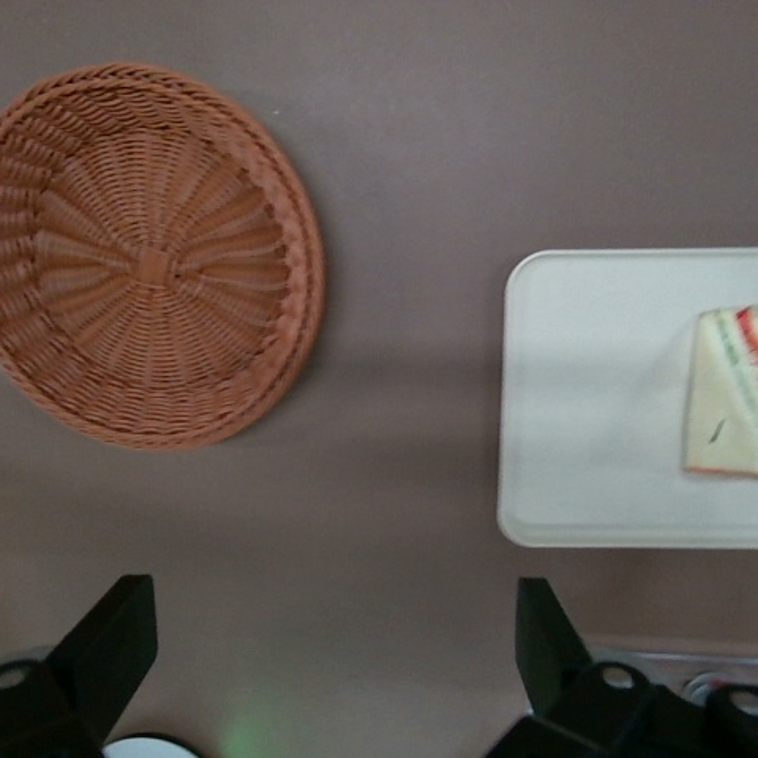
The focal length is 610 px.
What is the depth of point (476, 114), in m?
0.478
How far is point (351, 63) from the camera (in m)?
0.474
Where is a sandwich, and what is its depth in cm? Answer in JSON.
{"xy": [742, 395], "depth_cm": 51.9}
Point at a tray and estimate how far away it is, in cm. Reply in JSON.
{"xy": [588, 474], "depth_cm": 54.8}
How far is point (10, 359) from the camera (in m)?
0.499
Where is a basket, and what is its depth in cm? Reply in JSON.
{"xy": [136, 255], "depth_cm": 50.7}
